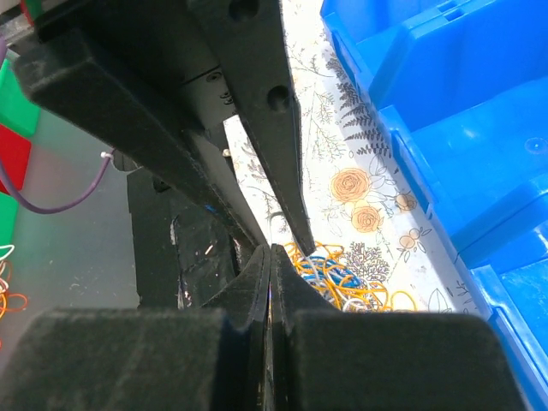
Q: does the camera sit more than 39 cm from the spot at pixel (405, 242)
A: no
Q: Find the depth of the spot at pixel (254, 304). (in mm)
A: 81
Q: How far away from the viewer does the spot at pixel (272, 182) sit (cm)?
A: 13.1
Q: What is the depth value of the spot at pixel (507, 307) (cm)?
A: 20.5
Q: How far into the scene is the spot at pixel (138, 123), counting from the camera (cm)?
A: 10.1
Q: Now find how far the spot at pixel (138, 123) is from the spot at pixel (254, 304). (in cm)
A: 6.4
